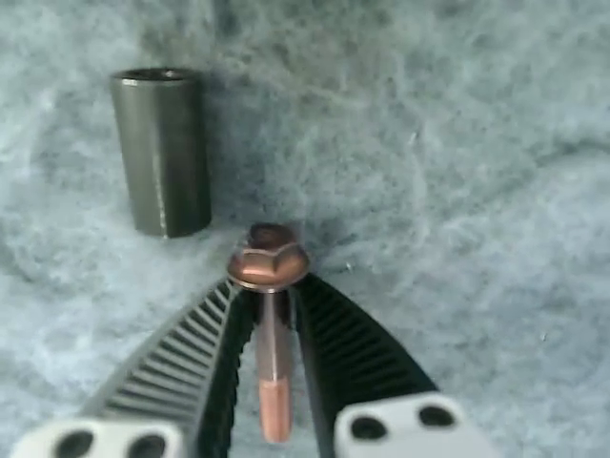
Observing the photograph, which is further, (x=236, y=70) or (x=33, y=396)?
(x=33, y=396)

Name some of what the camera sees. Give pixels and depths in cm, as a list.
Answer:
- copper bolt [269, 334]: 11.6 cm
- dark sleeve [163, 152]: 8.5 cm

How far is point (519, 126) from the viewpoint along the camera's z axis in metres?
0.096

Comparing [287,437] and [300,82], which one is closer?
[300,82]

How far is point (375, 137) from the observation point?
3.84 inches

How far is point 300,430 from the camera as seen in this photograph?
0.146 meters

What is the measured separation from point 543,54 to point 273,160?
0.061 m

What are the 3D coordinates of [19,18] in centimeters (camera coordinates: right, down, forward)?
(-5.5, -4.1, 8.5)

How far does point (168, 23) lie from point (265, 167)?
0.035 metres

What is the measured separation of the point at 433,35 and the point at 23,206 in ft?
0.334

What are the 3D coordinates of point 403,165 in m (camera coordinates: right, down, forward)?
(0.025, -0.014, 0.101)

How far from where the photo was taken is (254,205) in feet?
0.347

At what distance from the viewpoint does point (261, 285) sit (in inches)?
4.06

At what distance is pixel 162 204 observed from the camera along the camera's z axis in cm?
9.0

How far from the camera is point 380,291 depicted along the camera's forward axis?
0.379 ft

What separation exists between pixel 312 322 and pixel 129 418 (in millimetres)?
42

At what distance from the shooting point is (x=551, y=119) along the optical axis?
95mm
